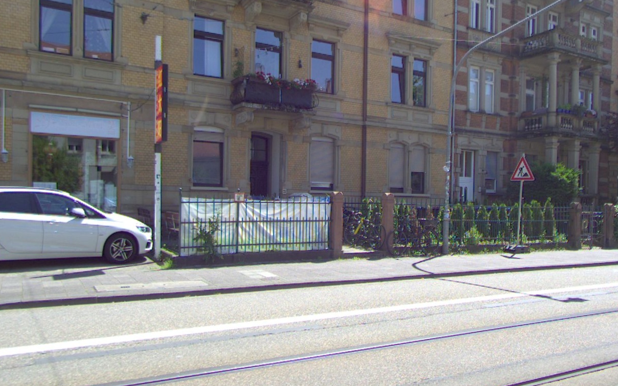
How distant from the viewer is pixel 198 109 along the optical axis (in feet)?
56.4

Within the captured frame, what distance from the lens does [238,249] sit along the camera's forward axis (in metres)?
11.5

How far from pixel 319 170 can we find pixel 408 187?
14.5 ft

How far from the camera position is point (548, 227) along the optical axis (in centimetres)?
1793

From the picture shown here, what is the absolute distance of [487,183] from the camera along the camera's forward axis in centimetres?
2527

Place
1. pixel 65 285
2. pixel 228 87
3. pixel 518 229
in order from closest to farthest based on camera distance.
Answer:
pixel 65 285
pixel 518 229
pixel 228 87

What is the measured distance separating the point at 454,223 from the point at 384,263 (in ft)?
15.5

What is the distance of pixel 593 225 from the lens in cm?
1908

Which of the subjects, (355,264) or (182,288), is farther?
(355,264)

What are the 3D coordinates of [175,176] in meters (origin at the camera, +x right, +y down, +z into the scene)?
(-4.48, -0.53, 16.86)

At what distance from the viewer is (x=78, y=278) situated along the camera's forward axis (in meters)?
8.49

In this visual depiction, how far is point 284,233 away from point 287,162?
712 centimetres

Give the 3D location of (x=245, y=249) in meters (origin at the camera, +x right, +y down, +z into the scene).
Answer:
(-1.48, 1.27, 11.61)

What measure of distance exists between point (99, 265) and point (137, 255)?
4.54ft

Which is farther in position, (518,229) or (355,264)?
(518,229)

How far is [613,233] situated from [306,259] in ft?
45.1

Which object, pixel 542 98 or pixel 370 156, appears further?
pixel 542 98

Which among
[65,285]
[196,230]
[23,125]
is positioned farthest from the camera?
[23,125]

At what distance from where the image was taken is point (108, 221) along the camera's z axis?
35.5ft

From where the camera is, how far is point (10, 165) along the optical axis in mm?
14344

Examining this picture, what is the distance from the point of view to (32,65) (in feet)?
47.9

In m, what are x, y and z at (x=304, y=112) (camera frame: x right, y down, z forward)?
(-0.16, -2.80, 18.22)

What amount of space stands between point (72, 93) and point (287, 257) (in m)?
8.48
